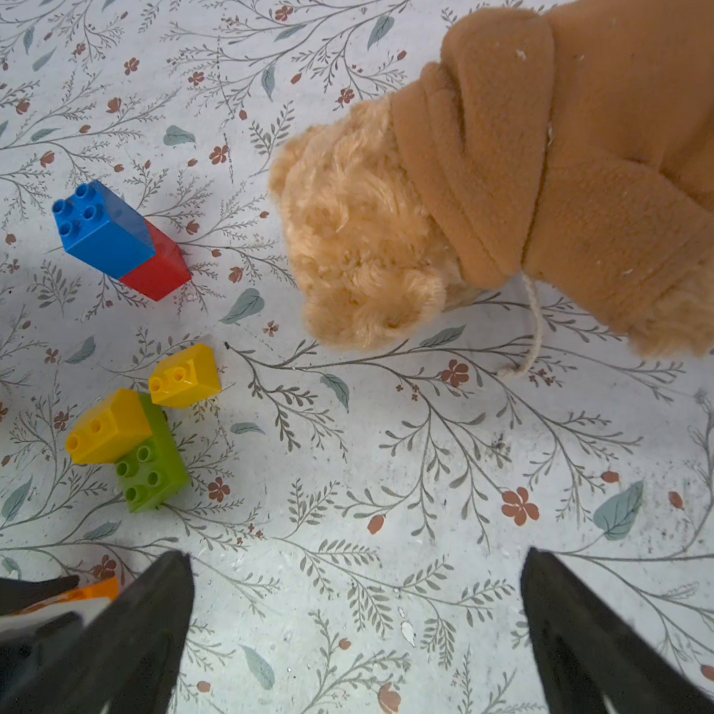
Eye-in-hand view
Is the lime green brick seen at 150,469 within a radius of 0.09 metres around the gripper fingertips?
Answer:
no
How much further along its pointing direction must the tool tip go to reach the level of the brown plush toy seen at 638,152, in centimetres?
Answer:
The remaining forward travel before the fingers are even with the brown plush toy seen at 638,152 is 10 centimetres.
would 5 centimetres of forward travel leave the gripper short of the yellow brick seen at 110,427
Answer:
yes
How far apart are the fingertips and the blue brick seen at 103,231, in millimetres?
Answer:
The distance separating the blue brick seen at 103,231 from the fingertips is 227 millimetres.
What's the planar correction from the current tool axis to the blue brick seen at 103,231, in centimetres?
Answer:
The alignment correction needed for the blue brick seen at 103,231 in the gripper's frame is 15 centimetres left and 4 centimetres up.
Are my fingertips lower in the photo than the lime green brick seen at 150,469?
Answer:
Yes.
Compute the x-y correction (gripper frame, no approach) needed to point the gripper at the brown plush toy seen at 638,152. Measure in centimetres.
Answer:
The alignment correction needed for the brown plush toy seen at 638,152 in the tool frame is 10 centimetres right and 8 centimetres up.
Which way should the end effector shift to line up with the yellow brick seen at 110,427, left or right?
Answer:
From the hand's current position, the yellow brick seen at 110,427 is to the left.
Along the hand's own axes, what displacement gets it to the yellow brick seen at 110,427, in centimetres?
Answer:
In the tool frame, the offset from the fingertips to the yellow brick seen at 110,427 is 14 centimetres left, 5 centimetres down and 12 centimetres forward.
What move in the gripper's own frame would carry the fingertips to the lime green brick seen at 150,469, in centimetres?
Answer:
The hand-frame displacement from the fingertips to the lime green brick seen at 150,469 is 13 centimetres left, 8 centimetres down and 13 centimetres forward.
